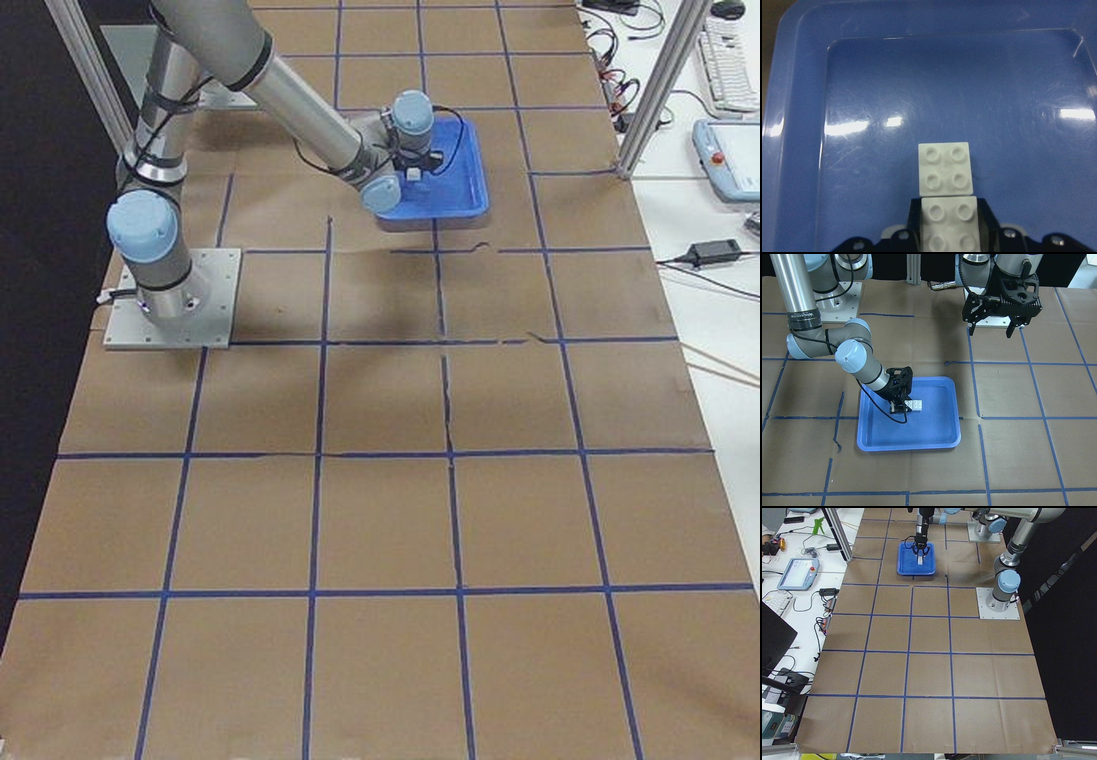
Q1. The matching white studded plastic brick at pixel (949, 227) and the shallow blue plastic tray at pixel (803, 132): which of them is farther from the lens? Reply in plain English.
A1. My answer is the shallow blue plastic tray.

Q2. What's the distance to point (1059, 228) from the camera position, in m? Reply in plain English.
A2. 0.157 metres, roughly.

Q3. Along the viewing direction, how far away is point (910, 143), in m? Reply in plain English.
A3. Close to 0.174 metres.

